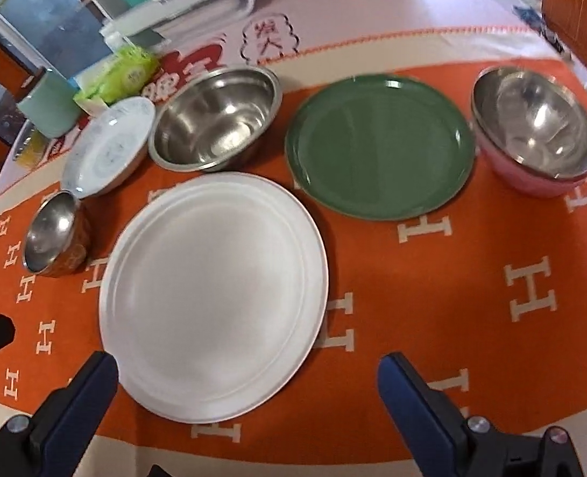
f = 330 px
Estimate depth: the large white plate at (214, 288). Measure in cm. 28.7 cm
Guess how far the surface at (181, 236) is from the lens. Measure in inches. 12.6 in
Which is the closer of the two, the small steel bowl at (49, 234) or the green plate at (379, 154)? the green plate
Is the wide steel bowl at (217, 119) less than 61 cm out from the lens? yes
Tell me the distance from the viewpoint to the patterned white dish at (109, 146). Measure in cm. 43.2 cm
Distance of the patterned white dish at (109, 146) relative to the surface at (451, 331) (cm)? 49.9 cm
